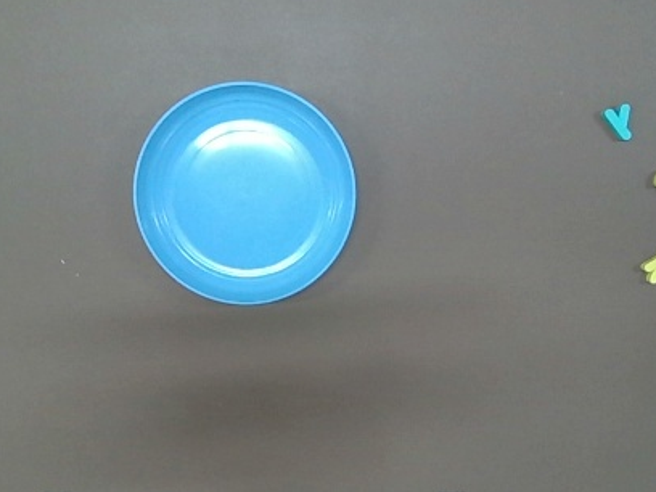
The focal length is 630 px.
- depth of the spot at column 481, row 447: 0.627 meters
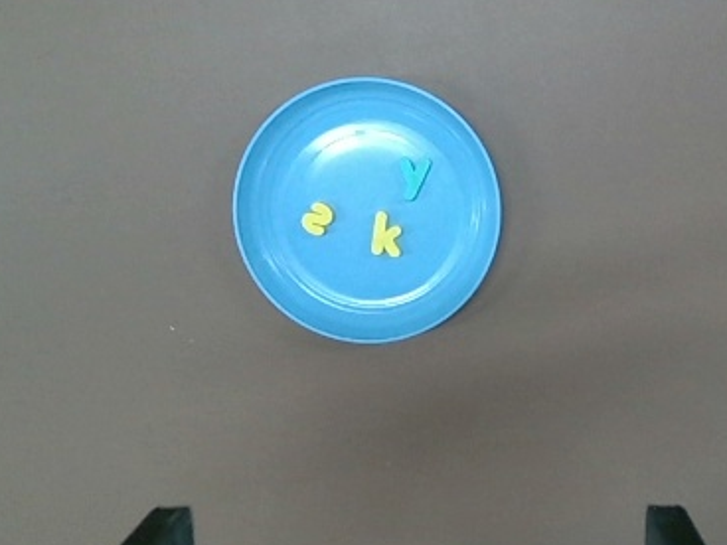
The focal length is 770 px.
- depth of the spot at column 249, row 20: 0.578 meters
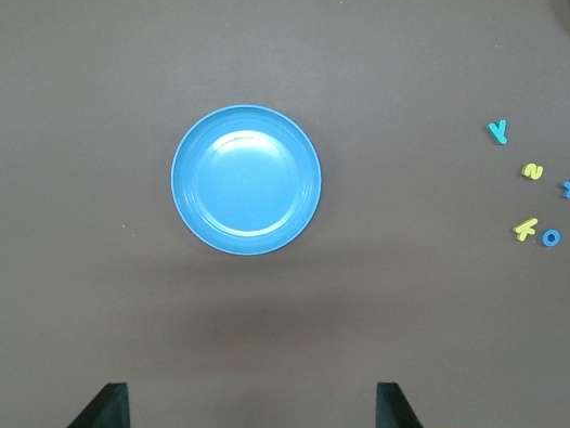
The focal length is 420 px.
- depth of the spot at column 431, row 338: 0.618 meters
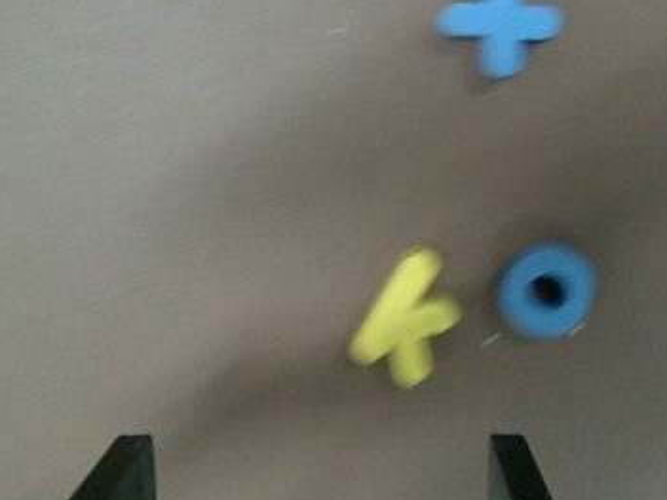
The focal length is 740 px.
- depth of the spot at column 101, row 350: 0.212 meters
